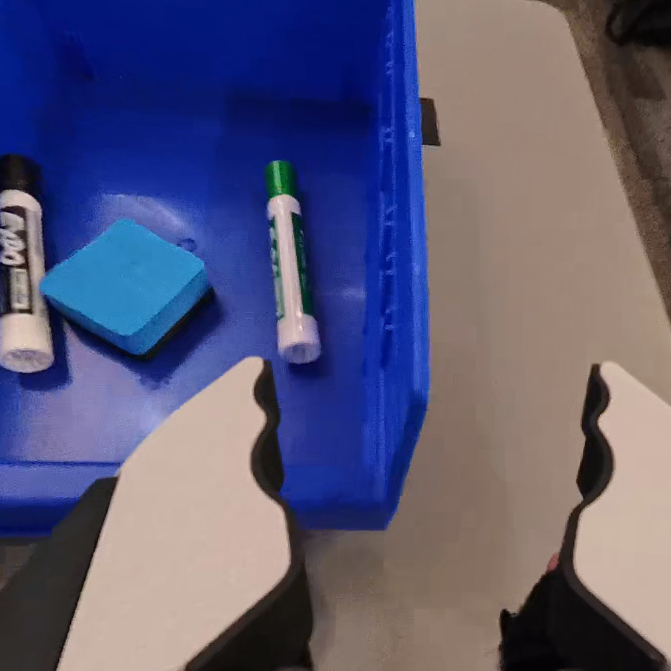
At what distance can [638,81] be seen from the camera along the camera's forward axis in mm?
1741

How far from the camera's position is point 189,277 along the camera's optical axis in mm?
259

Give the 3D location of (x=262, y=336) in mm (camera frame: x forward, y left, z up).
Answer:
(267, 31, -3)

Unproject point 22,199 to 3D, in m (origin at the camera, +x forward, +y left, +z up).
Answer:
(0.292, 0.140, 0.059)

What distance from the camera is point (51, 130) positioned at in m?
0.35

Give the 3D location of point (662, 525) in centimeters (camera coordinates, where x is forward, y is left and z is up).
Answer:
(7.0, -4.9, -2.9)

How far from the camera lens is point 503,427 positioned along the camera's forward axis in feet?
0.78

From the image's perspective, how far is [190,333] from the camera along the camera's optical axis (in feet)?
0.88

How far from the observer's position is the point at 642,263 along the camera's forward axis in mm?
294

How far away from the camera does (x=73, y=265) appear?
26.4cm

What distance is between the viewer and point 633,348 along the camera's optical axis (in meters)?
0.26

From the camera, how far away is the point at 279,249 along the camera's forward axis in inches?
10.79
